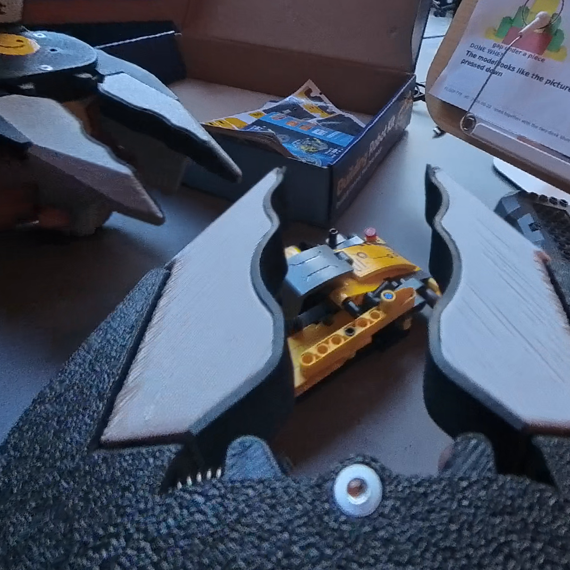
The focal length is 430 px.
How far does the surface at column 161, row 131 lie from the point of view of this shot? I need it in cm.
24.2 cm
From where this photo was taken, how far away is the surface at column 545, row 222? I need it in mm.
256 mm
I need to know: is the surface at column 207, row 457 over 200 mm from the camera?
no
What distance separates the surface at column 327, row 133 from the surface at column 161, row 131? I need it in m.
0.218 m
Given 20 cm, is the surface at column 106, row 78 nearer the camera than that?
no
